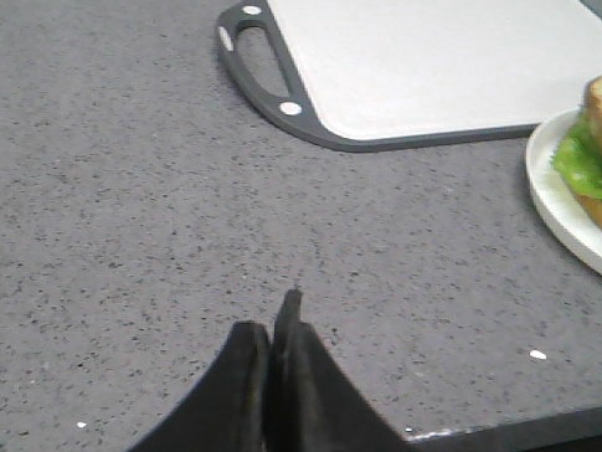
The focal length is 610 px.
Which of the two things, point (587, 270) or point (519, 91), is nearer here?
point (587, 270)

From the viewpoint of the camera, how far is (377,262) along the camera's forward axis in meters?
0.356

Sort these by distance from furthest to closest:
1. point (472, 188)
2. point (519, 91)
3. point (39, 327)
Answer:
1. point (519, 91)
2. point (472, 188)
3. point (39, 327)

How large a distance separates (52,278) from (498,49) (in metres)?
0.403

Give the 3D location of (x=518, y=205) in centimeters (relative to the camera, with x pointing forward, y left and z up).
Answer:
(40.0, -14.0, 1.3)

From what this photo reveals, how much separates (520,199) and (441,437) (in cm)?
18.3

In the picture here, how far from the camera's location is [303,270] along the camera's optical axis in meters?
0.348

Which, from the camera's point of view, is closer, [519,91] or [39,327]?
[39,327]

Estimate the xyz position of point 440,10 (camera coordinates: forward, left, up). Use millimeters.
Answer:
(569, -128, 198)

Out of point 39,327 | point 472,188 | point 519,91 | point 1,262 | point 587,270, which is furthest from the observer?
point 519,91

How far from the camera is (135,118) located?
17.09 inches

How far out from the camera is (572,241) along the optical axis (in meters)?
0.361

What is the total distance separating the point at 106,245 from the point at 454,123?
0.850ft

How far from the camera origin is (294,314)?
116 millimetres

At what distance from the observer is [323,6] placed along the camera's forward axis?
560 mm

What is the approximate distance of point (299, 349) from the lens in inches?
3.97

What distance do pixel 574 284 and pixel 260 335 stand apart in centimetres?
29.5

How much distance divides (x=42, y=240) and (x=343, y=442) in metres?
0.316

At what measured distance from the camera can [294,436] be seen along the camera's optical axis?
3.31 inches

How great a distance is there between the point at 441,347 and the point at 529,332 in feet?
0.164

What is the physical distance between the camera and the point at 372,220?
1.247ft

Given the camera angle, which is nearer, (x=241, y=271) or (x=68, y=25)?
(x=241, y=271)

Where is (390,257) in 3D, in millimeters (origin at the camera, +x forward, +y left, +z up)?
(360, -52, -19)
